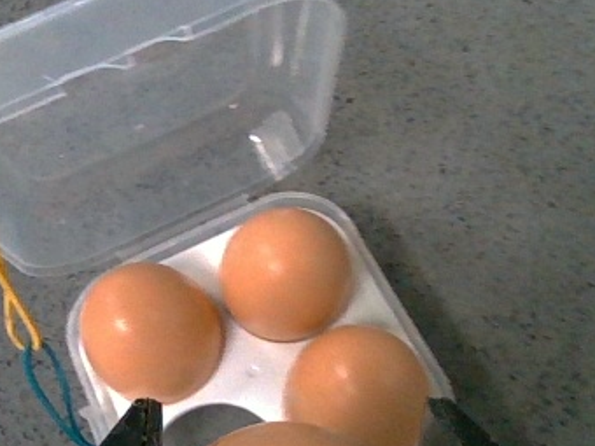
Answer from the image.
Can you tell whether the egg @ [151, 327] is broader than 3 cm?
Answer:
Yes.
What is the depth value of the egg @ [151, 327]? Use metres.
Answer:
About 0.201 m.
